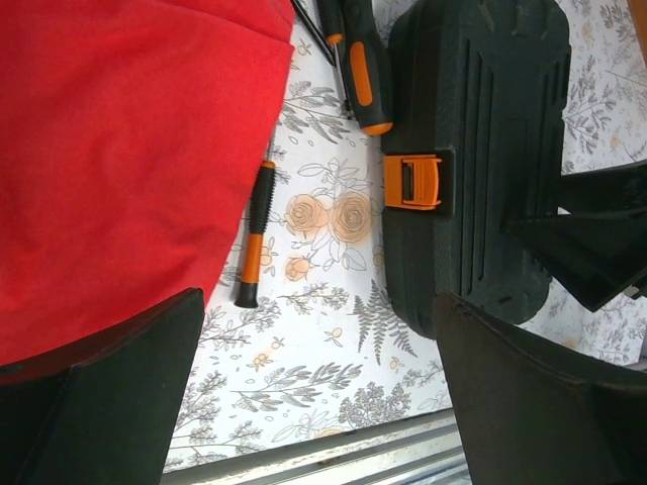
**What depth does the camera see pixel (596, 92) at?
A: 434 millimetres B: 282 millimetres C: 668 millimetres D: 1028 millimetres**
A

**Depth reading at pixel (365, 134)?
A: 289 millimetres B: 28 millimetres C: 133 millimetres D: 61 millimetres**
A

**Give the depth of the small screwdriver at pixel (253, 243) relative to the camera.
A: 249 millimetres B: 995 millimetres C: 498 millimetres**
A

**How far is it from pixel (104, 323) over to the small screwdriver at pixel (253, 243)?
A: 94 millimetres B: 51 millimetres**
A

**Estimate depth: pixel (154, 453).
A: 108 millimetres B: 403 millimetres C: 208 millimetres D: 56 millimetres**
A

